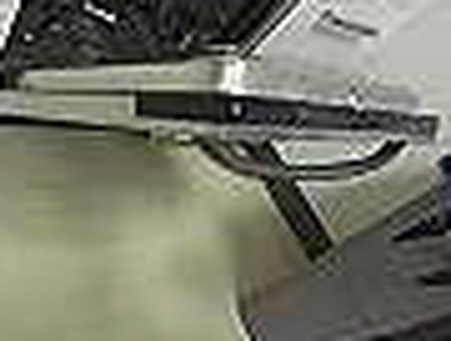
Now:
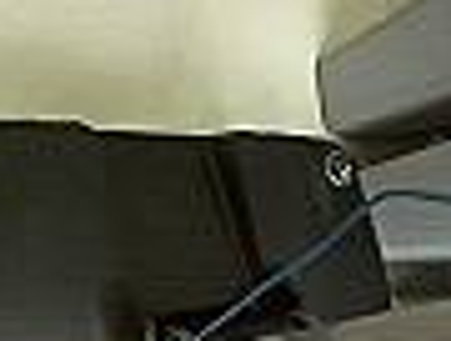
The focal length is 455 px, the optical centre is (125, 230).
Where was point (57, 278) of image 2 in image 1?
out of view
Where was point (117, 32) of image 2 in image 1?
[56, 275]
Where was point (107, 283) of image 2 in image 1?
out of view
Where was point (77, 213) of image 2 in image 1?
out of view
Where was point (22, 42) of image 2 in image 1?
out of view
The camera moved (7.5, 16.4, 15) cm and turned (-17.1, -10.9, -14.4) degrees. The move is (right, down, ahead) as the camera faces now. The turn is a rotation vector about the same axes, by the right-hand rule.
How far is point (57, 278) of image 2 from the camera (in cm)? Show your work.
In image 1: out of view, so can't triangulate
Estimated depth ≈ 45.8 cm
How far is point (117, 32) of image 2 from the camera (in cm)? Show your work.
In image 1: (56, 275)
Lens distortion: small
With the camera's turn undone = (56, 275) rotated by (17.1, 10.9, 14.4) degrees = (151, 131)
Disparity in y = 131 - 32 = 99 px
Pixels from centre = 131 - 230 = -99 px
Depth = (focal length * move down - pixels from centre * move ahead) / disparity = (455 * 16.4 - (-99) * 15) / 99 = (7462 - (-1485)) / 99 = 8947 / 99 = 90.4 cm
